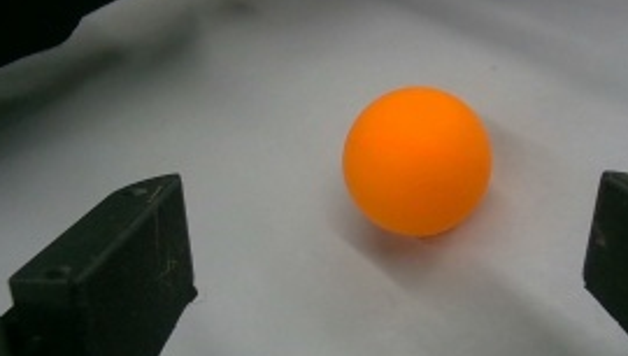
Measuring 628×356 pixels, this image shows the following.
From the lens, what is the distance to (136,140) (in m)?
0.213

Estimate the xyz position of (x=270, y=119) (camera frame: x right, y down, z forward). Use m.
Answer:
(-0.016, -0.021, 0.192)

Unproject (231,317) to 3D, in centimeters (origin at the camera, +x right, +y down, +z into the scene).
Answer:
(-2.5, 4.2, 15.1)

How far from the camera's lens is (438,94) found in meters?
0.131

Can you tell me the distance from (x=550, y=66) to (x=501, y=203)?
5.4 centimetres

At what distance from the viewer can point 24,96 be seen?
0.865ft

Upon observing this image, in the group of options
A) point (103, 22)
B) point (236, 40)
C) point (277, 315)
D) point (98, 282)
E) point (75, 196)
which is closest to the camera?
point (98, 282)

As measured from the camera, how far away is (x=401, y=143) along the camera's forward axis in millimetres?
125

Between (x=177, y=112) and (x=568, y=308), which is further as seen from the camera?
(x=177, y=112)

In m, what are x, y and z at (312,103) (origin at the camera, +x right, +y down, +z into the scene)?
(0.000, -0.027, 0.189)

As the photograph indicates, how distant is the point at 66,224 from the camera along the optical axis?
198mm

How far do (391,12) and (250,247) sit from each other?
0.110 meters

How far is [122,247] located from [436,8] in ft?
0.530

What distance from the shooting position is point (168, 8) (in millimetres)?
263

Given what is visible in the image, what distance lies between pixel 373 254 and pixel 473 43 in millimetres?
88

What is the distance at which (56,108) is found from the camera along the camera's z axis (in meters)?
0.247

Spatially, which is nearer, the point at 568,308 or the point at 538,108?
the point at 568,308

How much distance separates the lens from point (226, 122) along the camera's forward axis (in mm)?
200

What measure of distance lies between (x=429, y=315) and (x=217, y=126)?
112mm

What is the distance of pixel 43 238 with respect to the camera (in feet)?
0.652

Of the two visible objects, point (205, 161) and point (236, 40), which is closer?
point (205, 161)

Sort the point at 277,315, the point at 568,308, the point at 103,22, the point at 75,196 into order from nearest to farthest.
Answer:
the point at 568,308, the point at 277,315, the point at 75,196, the point at 103,22

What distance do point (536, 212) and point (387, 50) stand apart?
0.287 ft
